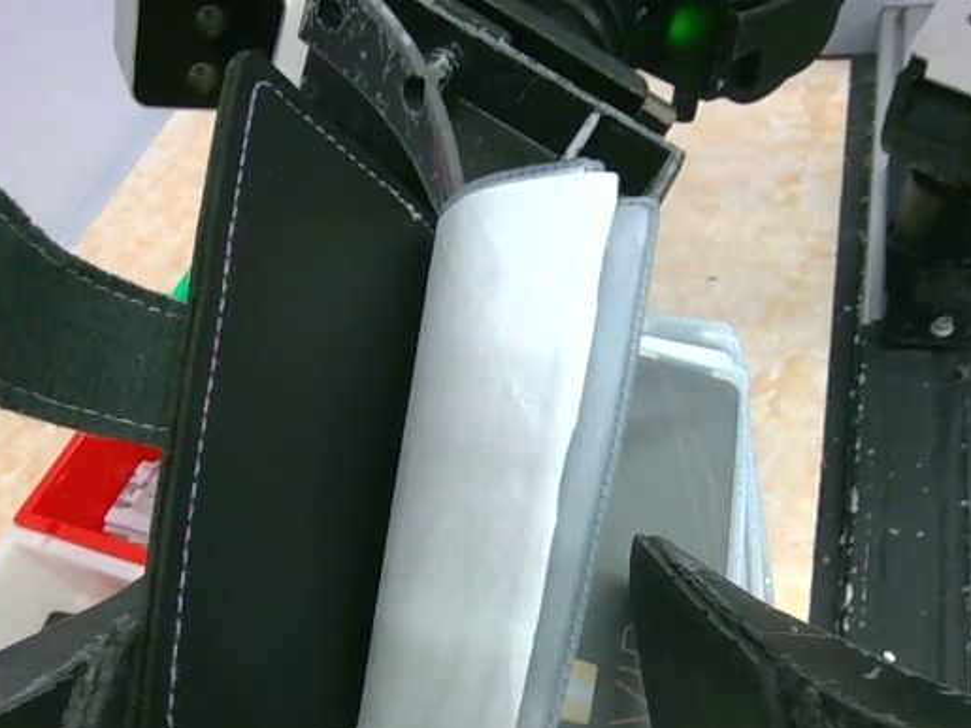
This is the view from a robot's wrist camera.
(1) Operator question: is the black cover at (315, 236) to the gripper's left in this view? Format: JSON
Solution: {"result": true}
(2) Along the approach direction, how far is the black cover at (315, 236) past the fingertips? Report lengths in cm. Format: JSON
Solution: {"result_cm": 1.9}
